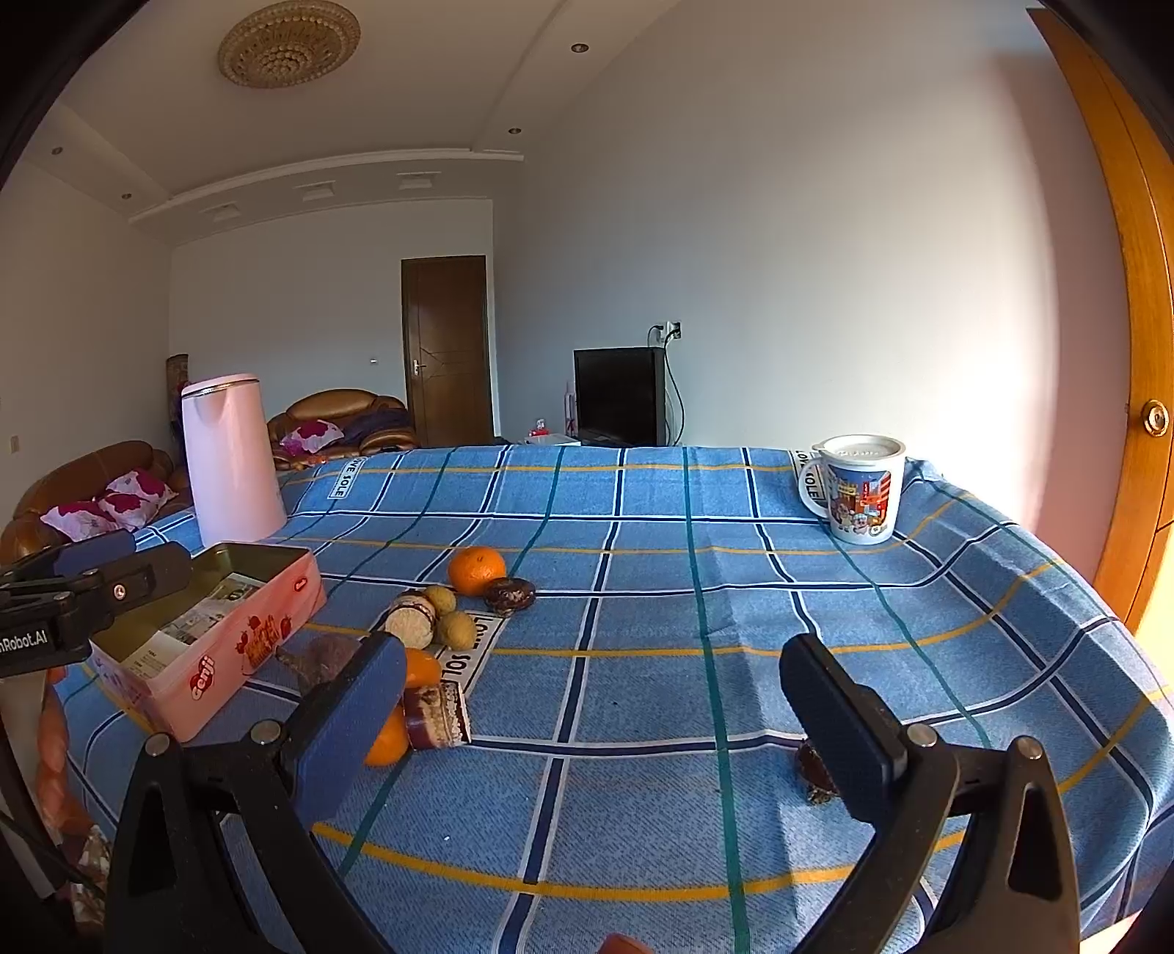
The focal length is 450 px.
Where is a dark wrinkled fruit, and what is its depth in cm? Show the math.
Pixel: (507, 594)
Edge pixels: (486, 604), (532, 584)
Span in pixels = sqrt((532 - 486)**2 + (604 - 584)**2) = 50 px
Physical span ~ 3.6 cm
Depth = focal length * physical span / span in pixels = 450 * 3.6 / 50 = 32.4 cm
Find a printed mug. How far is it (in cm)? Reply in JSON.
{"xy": [858, 468], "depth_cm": 37.6}
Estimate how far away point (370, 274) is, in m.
3.582
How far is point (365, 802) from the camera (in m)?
0.156
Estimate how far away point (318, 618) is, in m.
0.307
